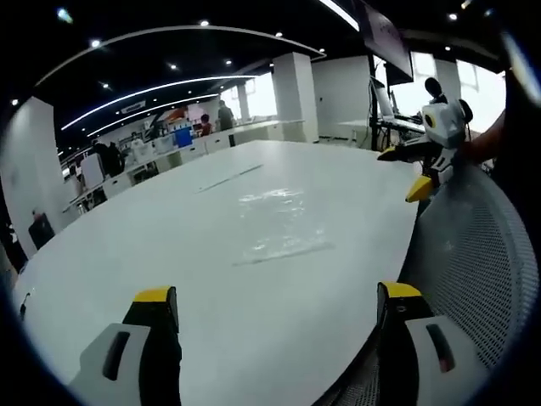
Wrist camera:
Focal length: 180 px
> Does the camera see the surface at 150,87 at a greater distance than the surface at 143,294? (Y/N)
Y
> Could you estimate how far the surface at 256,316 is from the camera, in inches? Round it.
8
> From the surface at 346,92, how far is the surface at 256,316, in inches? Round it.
202
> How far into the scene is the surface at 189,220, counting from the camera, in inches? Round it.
17
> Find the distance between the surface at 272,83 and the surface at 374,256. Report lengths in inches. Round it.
217
